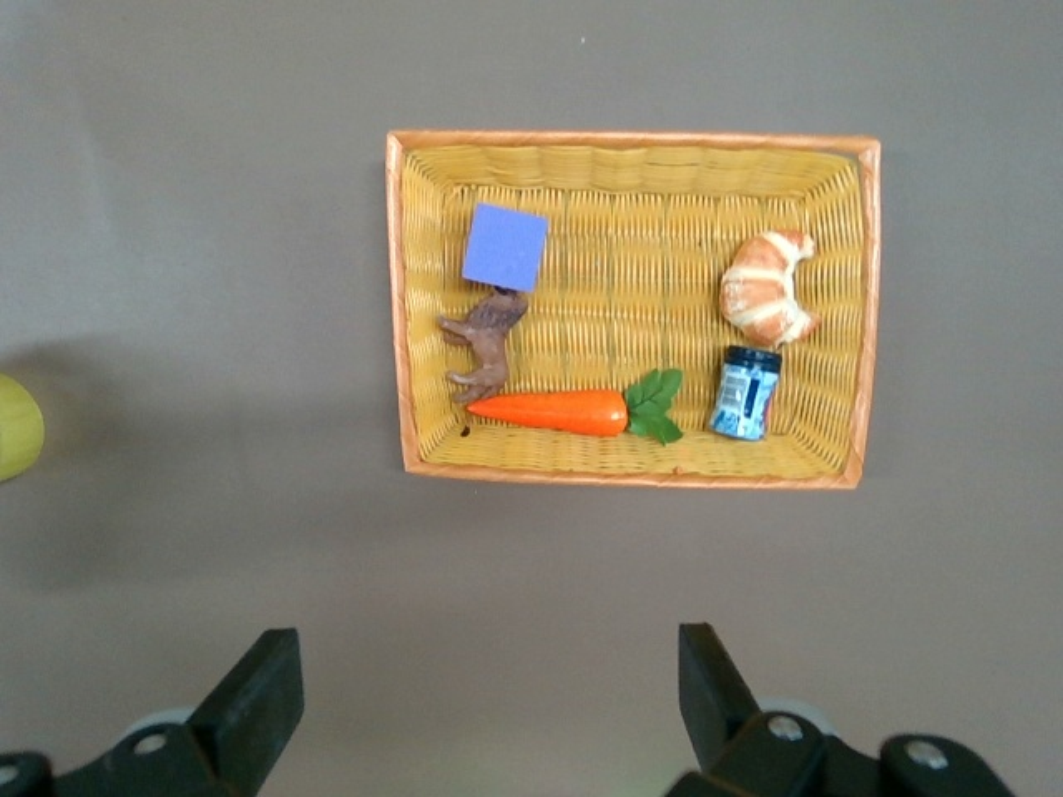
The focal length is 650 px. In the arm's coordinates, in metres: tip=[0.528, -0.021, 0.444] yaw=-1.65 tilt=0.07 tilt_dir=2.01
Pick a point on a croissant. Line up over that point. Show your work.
Croissant: pixel (758, 303)
Going straight down, the gripper lands at: (547, 396)
Offset right in the picture: about 0.178 m
Offset up in the picture: about 0.082 m
Picture right, in the arm's axes = (cos(yaw), sin(yaw)) = (cos(-1.65), sin(-1.65)) = (-0.079, -0.997)
Picture up, in the arm's axes = (-sin(yaw), cos(yaw)) = (0.997, -0.079)
Move = offset right * picture right + offset up * picture up = 0.178 * (-0.079, -0.997) + 0.082 * (0.997, -0.079) = (0.068, -0.184) m
Goal = tip + move = (0.528, -0.021) + (0.068, -0.184) = (0.596, -0.205) m
Length of the move = sqrt(0.068^2 + (-0.184)^2) = 0.196 m
Lined up before moving (within 0.02 m)? 0.196 >= 0.02, so no
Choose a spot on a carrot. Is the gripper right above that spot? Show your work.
Carrot: pixel (600, 414)
Going straight down, the gripper lands at: (547, 396)
Offset right in the picture: about 0.047 m
Offset up in the picture: about -0.014 m
Picture right, in the arm's axes = (cos(yaw), sin(yaw)) = (cos(-1.65), sin(-1.65)) = (-0.079, -0.997)
Picture up, in the arm's axes = (-sin(yaw), cos(yaw)) = (0.997, -0.079)
Move = offset right * picture right + offset up * picture up = 0.047 * (-0.079, -0.997) + (-0.014) * (0.997, -0.079) = (-0.018, -0.046) m
Goal = tip + move = (0.528, -0.021) + (-0.018, -0.046) = (0.510, -0.067) m
Length of the move = sqrt((-0.018)^2 + (-0.046)^2) = 0.049 m
Lined up (within 0.02 m)? 0.049 >= 0.02, so no
